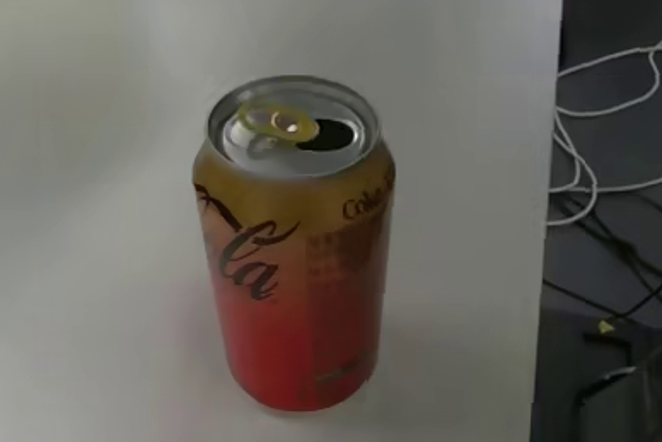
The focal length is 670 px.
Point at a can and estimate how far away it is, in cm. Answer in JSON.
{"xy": [292, 244], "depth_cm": 20.2}
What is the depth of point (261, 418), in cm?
28.1
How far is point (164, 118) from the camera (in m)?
0.423
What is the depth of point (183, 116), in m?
0.424
